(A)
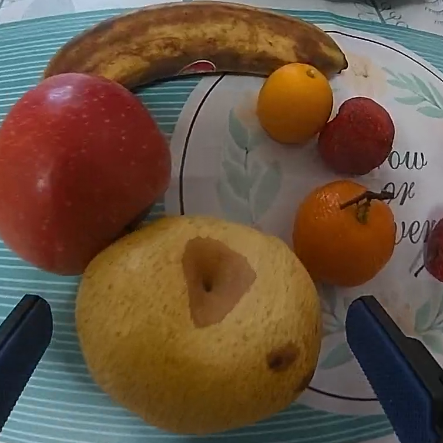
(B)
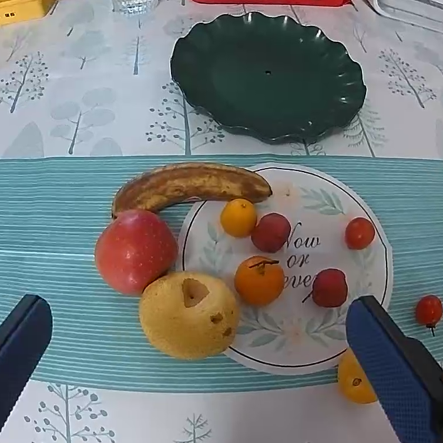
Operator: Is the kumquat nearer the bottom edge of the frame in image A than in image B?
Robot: no
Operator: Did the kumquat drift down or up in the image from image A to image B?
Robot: down
